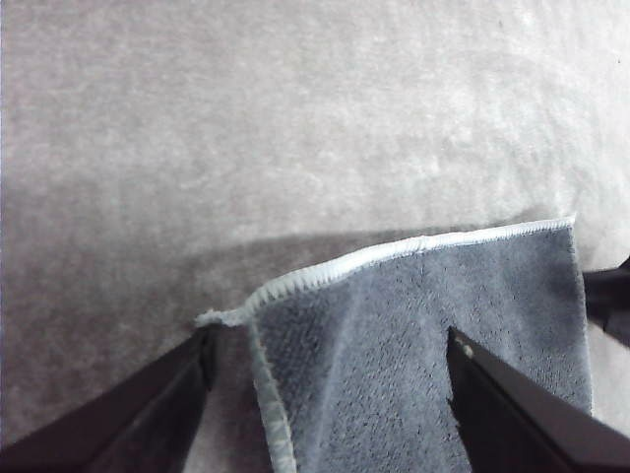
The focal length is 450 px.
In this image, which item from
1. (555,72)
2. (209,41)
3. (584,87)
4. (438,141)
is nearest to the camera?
(209,41)

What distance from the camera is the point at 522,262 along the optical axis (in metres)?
0.254

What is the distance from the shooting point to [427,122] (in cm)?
21.3

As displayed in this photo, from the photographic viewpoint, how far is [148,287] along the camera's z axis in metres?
0.122

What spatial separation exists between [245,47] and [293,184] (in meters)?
0.048

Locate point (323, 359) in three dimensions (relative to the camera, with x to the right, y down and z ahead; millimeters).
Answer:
(-1, 41, 150)

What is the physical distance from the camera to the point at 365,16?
0.194 metres

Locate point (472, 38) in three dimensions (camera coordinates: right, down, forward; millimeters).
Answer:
(80, -109, 249)

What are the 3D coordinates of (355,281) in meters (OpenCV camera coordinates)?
(0.011, 0.017, 0.167)

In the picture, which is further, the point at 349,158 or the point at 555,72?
the point at 555,72

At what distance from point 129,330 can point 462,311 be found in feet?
0.489

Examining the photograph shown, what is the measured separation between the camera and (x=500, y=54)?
0.879 feet

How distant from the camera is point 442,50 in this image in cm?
22.8

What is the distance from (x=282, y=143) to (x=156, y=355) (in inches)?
3.13

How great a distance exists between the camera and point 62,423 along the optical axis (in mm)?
77

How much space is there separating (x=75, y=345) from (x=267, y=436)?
0.061m

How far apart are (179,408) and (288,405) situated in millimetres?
46

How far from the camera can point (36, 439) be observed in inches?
2.84

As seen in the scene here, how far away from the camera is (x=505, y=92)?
266 millimetres

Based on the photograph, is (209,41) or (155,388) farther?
(209,41)

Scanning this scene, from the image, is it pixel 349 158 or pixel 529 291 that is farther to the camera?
pixel 529 291

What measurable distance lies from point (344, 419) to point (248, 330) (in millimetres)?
51

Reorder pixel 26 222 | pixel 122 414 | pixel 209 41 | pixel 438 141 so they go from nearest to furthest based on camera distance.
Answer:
pixel 122 414
pixel 26 222
pixel 209 41
pixel 438 141
